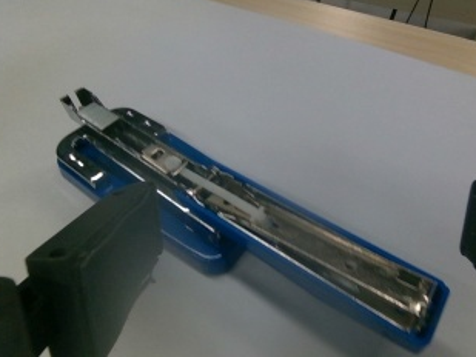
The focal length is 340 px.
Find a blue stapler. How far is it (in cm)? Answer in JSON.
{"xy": [227, 217], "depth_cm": 13.9}
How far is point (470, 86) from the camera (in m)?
0.245
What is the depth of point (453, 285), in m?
0.149
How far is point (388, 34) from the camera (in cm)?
34.5
